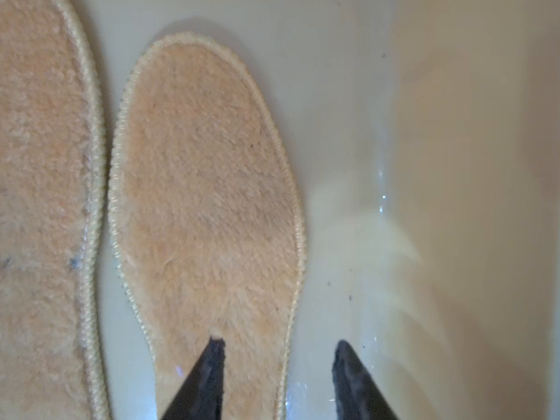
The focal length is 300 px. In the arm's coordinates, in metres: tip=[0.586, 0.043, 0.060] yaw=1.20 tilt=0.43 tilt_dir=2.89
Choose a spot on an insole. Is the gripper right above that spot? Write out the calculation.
Insole: pixel (206, 212)
Spot straight below the gripper: (281, 302)
Gap right in the image ≈ -0.033 m
Gap up in the image ≈ 0.037 m
Image right, in the arm's axes = (cos(yaw), sin(yaw)) = (cos(1.20), sin(1.20)) = (0.362, 0.932)
Image up, in the arm's axes = (-sin(yaw), cos(yaw)) = (-0.932, 0.362)
Move = gap right × image right + gap up × image up = -0.033 × (0.362, 0.932) + 0.037 × (-0.932, 0.362) = (-0.046, -0.017) m
Target = tip + move = (0.586, 0.043) + (-0.046, -0.017) = (0.540, 0.026) m
Distance to move = √((-0.046)² + (-0.017)²) = 0.049 m
Lined up (within 0.02 m)? 0.049 ≥ 0.02, so no
